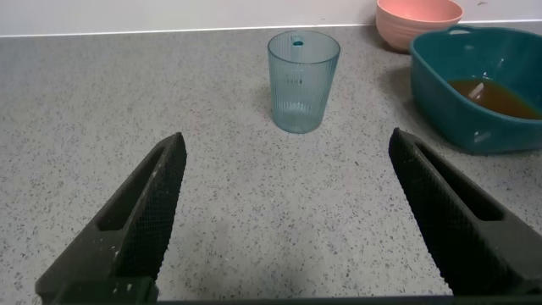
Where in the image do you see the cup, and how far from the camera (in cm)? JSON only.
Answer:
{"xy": [302, 81], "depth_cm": 30.7}

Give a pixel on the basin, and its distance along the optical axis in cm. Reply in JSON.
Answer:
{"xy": [440, 89], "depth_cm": 31.9}

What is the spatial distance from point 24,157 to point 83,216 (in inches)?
5.68

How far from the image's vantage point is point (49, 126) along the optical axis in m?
0.39

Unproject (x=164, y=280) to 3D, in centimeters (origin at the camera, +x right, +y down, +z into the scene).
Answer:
(-8.9, 11.4, 24.0)

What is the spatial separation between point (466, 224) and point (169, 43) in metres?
0.61

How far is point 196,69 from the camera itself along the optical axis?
493 mm

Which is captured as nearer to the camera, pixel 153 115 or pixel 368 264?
pixel 368 264

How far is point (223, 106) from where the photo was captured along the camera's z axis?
41.5 cm

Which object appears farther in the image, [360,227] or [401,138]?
[360,227]

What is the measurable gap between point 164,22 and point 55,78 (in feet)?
0.80

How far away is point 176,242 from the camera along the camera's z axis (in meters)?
0.27

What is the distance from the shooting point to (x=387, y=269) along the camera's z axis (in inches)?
9.65

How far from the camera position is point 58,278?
62 mm

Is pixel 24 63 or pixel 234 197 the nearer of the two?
pixel 234 197

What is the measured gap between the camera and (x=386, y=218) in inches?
11.07

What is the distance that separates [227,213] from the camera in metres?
0.29

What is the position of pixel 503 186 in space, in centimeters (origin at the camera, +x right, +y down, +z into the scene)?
(26.9, 4.0, 30.6)

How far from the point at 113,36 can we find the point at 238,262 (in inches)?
23.08
